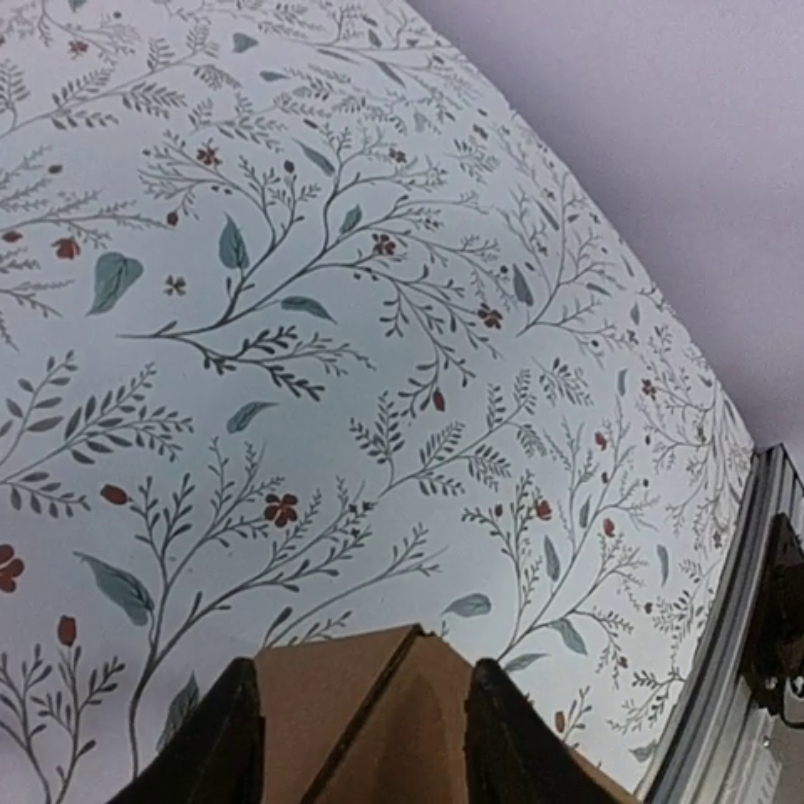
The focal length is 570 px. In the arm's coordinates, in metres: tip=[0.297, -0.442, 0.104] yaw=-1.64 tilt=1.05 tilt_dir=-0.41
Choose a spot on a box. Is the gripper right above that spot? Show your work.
Box: pixel (362, 712)
Spot straight below the gripper: (209, 683)
Gap right in the picture ≈ 0.005 m
Gap up in the picture ≈ -0.005 m
Picture right, in the arm's axes = (cos(yaw), sin(yaw)) = (cos(-1.64), sin(-1.64)) = (-0.069, -0.998)
Picture up, in the arm's axes = (-sin(yaw), cos(yaw)) = (0.998, -0.069)
Move = gap right × picture right + gap up × picture up = 0.005 × (-0.069, -0.998) + (-0.005) × (0.998, -0.069) = (-0.005, -0.005) m
Goal = tip + move = (0.297, -0.442) + (-0.005, -0.005) = (0.292, -0.447) m
Distance to move = √((-0.005)² + (-0.005)²) = 0.007 m
Lined up (within 0.02 m)? 0.007 < 0.02, so yes
